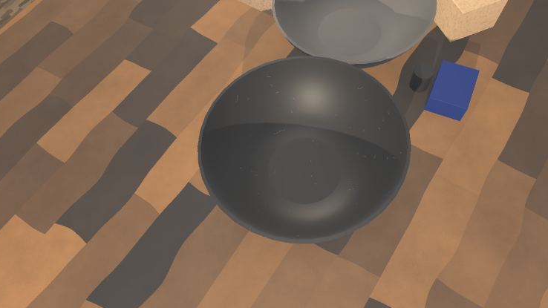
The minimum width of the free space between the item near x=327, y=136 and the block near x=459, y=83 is 6.8 centimetres.
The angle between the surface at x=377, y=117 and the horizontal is 63 degrees.
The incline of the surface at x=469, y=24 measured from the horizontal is 90 degrees.
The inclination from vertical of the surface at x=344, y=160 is 77 degrees.
